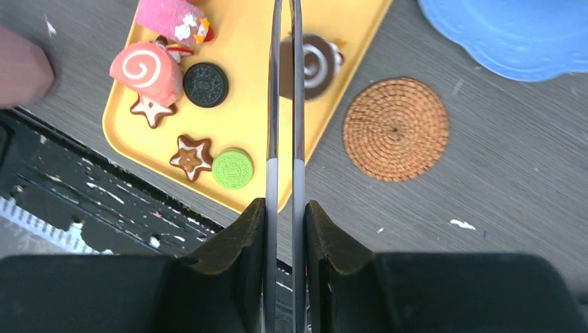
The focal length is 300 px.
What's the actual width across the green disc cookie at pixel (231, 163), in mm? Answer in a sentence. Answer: The width across the green disc cookie at pixel (231, 163) works out to 44 millimetres.
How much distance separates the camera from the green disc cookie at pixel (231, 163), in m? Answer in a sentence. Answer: The green disc cookie at pixel (231, 163) lies at roughly 0.323 metres from the camera.
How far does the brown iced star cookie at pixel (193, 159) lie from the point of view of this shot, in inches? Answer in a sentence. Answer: The brown iced star cookie at pixel (193, 159) has a depth from the camera of 12.6 inches.
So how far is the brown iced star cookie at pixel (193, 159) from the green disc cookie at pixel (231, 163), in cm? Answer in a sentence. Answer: The green disc cookie at pixel (231, 163) lies at a distance from the brown iced star cookie at pixel (193, 159) of about 4.1 centimetres.
